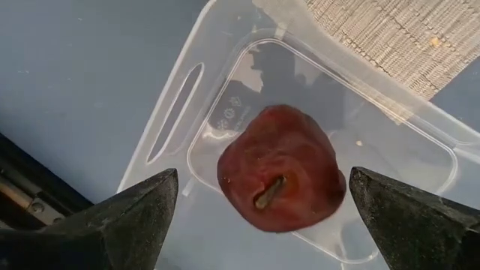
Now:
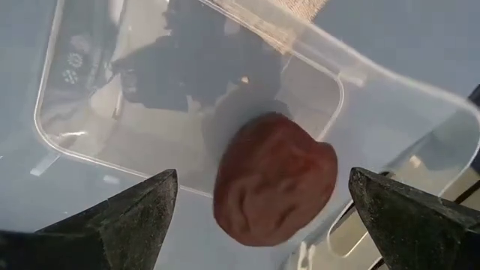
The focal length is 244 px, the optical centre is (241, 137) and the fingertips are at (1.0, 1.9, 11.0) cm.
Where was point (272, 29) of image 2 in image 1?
[391, 103]
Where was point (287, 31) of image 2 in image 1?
[405, 106]
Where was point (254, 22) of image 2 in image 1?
[375, 95]
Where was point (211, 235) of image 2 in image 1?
out of view
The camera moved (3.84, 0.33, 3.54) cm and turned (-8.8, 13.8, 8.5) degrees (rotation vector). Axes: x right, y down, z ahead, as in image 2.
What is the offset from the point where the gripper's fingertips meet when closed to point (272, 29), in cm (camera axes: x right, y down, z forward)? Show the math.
In image 1: (391, 103)
Lens distortion: small
Corrected for the turn = (391, 103) rotated by (8.8, -13.8, -8.5) degrees = (315, 53)
Shift in x = 315 − 272 = 43 px
Pixels from centre = 315 − 241 = 74 px
Depth = (focal length × move right − pixels from centre × move ahead) / shift = (244 × 3.84 − 74 × 3.54) / 43 = (936.96 − 261.96) / 43 = 675 / 43 = 15.7 cm
Right of the camera = (x − centre x) × depth / focal length = (272 − 241) × 15.7 / 244 = 2.0 cm
Down from the camera = (y − centre y) × depth / focal length = (29 − 137) × 15.7 / 244 = -6.9 cm
Offset = (right, down, depth) − fingertips = (2.0, -6.9, 15.7) − (1.0, 1.9, 11.0) = (1.0, -8.8, 4.7) cm
Between the fingers? no
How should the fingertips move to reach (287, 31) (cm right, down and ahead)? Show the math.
In image 1: (405, 106)
Lens distortion: small
Corrected for the turn = (405, 106) rotated by (8.8, -13.8, -8.5) degrees = (326, 55)
Shift in x = 326 − 287 = 39 px
Pixels from centre = 326 − 241 = 85 px
Depth = (focal length × move right − pixels from centre × move ahead) / shift = (244 × 3.84 − 85 × 3.54) / 39 = (936.96 − 300.9) / 39 = 636.06 / 39 = 16.3 cm
Right of the camera = (x − centre x) × depth / focal length = (287 − 241) × 16.3 / 244 = 3.1 cm
Down from the camera = (y − centre y) × depth / focal length = (31 − 137) × 16.3 / 244 = -7.1 cm
Offset = (right, down, depth) − fingertips = (3.1, -7.1, 16.3) − (1.0, 1.9, 11.0) = (2.1, -9.0, 5.3) cm
Between the fingers? no
